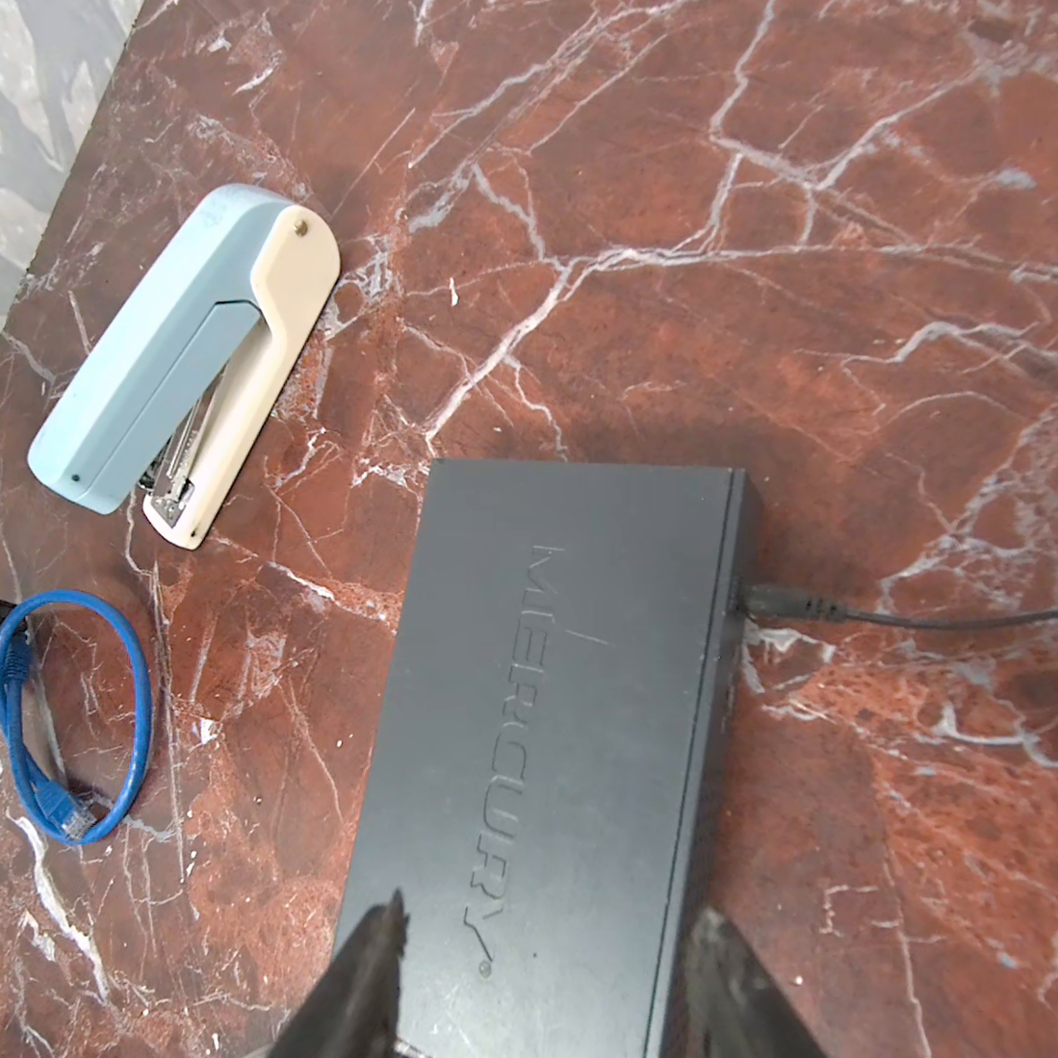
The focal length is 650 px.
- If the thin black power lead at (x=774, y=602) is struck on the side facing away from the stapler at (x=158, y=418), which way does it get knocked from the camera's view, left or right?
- Left.
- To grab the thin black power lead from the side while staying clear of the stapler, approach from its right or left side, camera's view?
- Right.
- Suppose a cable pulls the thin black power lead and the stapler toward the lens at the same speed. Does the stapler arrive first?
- No.
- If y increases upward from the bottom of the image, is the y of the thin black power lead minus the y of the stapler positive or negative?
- Negative.
